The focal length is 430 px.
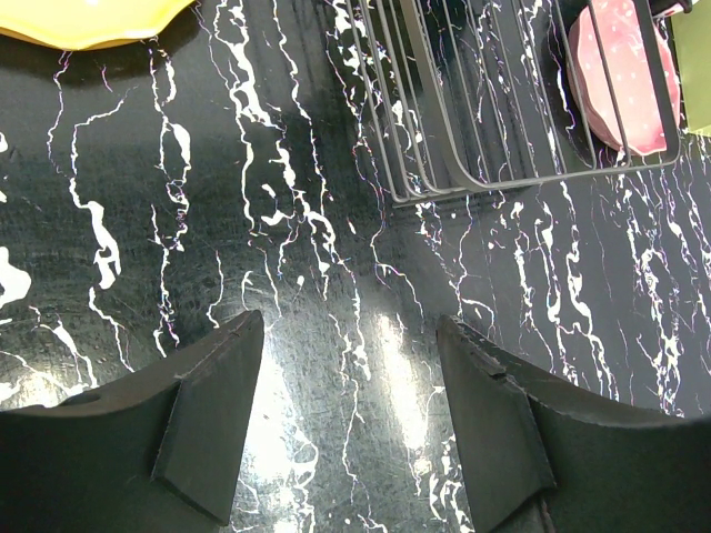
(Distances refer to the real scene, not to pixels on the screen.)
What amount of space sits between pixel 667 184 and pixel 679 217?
1.80 inches

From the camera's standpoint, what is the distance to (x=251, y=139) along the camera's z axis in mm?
307

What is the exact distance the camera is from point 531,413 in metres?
0.075

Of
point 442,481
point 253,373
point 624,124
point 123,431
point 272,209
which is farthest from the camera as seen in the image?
point 624,124

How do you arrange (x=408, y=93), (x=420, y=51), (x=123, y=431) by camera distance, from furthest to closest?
(x=408, y=93) → (x=420, y=51) → (x=123, y=431)

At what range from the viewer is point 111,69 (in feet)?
0.886

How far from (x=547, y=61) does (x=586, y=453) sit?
0.515 meters

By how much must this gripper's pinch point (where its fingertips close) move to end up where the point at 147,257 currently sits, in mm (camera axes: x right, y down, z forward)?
(-129, -28, 119)

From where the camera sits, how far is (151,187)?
274 mm

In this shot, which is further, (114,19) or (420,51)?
(114,19)

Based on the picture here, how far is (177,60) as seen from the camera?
28.9 centimetres

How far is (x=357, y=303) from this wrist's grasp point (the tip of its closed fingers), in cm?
18.2

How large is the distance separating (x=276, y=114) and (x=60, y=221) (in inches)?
6.20

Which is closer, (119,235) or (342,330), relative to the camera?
(119,235)

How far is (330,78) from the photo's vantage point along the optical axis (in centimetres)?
34.2

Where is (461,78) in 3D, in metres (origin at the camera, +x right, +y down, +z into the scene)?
(0.099, -0.182, 0.408)

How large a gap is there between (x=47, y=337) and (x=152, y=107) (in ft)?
0.506

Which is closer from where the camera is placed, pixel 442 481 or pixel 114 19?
pixel 114 19

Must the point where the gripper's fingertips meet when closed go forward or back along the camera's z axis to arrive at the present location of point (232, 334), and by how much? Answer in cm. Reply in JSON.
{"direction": "back", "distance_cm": 3.2}

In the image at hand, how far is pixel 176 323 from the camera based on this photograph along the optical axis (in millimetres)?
271

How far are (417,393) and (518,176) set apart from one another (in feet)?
0.778

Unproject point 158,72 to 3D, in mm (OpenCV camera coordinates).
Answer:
(-131, -131, 283)

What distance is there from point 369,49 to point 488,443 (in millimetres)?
348

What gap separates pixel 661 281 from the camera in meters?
0.524

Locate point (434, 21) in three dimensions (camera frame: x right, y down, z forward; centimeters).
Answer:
(7.2, -23.2, 40.0)

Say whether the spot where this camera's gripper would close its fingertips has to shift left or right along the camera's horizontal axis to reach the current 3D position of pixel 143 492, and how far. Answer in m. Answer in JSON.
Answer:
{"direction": "left", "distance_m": 0.031}

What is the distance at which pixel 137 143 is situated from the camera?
272 mm
